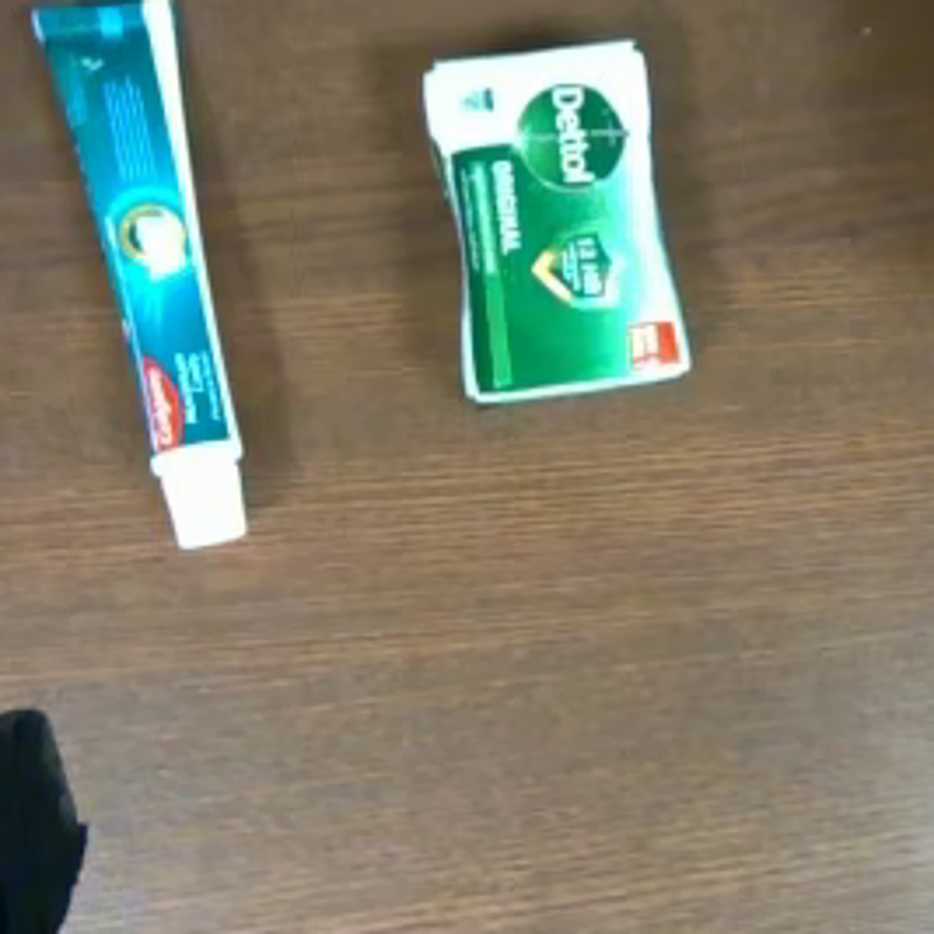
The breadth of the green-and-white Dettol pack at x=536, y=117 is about 4.8cm.
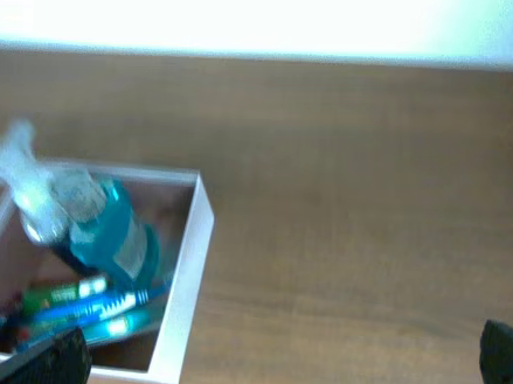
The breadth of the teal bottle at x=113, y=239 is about 6.3cm.
